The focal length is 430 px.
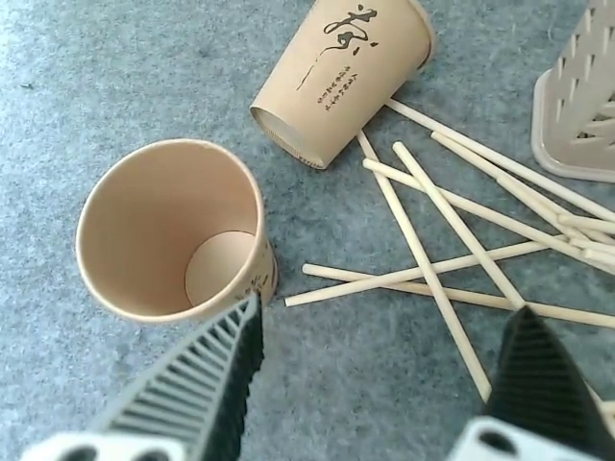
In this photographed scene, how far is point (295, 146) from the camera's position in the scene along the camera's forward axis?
23.2 cm

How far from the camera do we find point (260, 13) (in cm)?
28.8

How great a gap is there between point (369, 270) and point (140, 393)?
0.154 m

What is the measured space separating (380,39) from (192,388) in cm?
17.4

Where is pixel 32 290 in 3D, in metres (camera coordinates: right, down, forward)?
(-0.156, 0.032, 0.247)

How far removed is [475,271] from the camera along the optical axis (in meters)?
0.217

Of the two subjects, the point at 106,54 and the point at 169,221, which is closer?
the point at 169,221

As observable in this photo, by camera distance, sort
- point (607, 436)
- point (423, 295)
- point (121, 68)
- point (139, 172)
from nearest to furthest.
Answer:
point (607, 436)
point (139, 172)
point (423, 295)
point (121, 68)

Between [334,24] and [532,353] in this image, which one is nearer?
[532,353]

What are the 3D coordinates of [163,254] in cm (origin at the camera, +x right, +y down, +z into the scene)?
(-6.4, 0.9, 19.3)

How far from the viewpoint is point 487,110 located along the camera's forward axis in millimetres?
239

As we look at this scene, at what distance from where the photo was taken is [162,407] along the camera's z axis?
8.5 centimetres

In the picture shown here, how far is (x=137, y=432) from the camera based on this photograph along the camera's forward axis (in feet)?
0.259

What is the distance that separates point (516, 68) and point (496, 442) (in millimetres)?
230

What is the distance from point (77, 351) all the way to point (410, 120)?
0.730ft

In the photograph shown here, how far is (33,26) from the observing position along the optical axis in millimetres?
316

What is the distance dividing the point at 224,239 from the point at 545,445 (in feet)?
0.570

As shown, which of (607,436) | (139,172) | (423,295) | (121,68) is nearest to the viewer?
(607,436)

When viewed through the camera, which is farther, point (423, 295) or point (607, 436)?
point (423, 295)

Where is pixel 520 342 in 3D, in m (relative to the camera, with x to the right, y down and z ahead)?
(0.050, 0.025, 0.101)

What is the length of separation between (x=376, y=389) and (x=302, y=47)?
0.548ft

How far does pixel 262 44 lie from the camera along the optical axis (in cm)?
27.9

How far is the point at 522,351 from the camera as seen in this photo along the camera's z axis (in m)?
0.098
